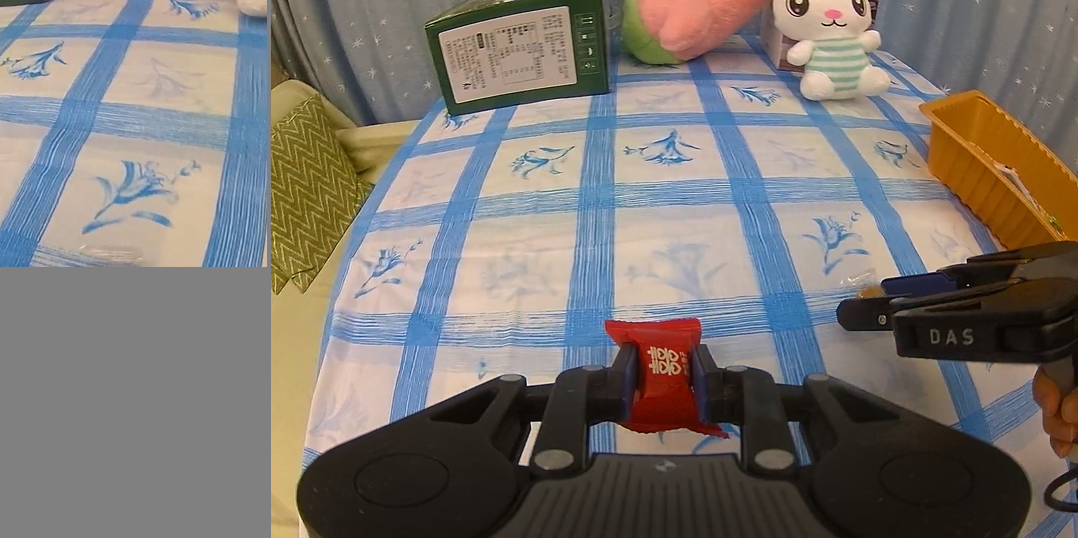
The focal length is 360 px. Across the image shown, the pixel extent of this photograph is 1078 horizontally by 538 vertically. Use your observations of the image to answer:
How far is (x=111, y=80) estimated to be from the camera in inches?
10.80

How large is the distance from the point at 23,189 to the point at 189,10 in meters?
0.237

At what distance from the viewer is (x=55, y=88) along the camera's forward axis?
0.277m

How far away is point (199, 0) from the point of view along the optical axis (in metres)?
0.357

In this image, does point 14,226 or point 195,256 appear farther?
point 14,226

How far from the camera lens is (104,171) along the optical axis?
0.708ft

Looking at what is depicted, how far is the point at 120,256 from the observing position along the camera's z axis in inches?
6.95

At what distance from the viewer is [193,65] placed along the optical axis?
0.909ft

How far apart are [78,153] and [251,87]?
0.426 ft

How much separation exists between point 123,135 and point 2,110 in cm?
10.2

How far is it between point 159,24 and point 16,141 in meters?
0.172

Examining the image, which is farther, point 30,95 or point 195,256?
point 30,95

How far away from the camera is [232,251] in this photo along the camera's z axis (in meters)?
0.171

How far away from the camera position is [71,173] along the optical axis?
21.7 cm

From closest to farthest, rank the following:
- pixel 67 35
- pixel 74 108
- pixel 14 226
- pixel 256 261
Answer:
pixel 256 261
pixel 14 226
pixel 74 108
pixel 67 35

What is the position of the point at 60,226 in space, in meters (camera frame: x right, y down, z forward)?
(-0.039, 0.050, 0.192)

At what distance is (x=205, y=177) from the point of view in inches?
8.04

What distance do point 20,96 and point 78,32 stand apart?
96mm

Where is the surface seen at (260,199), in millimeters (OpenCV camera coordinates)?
(70, 34, 190)

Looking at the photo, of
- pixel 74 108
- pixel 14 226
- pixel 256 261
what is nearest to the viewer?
pixel 256 261

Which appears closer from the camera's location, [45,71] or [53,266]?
[53,266]

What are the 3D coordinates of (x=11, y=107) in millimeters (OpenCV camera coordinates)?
(-92, -21, 269)

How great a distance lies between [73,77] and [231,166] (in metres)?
0.142
